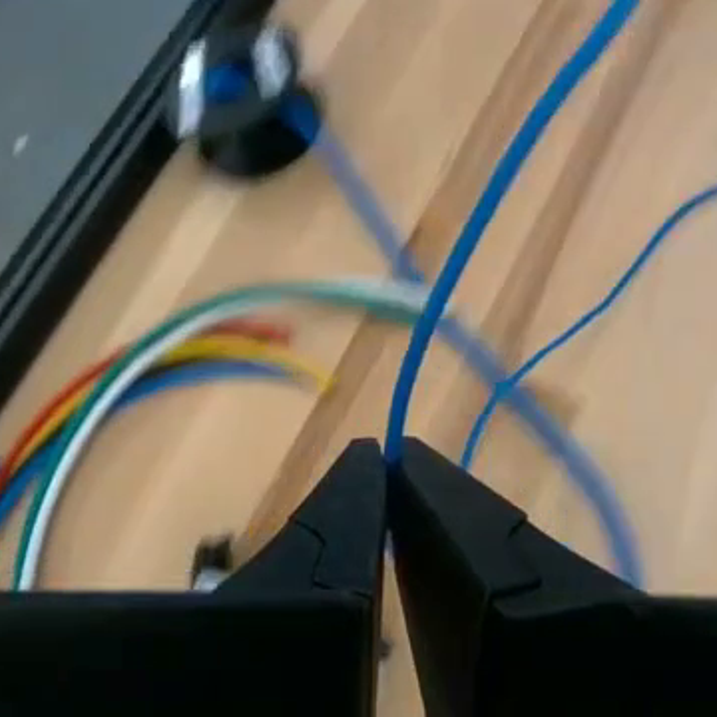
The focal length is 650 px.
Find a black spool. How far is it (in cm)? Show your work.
Pixel: (230, 118)
Edge pixels: (172, 128), (299, 81)
Size in pixels = sqrt((299 - 172)^2 + (128 - 81)^2) = 135 px
Physical size ≈ 5.9 cm
Depth = focal length * physical size / size in pixels = 650 * 5.9 / 135 = 28.4 cm
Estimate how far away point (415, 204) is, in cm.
26.9
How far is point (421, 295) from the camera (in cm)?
24.4
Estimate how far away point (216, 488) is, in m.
0.247
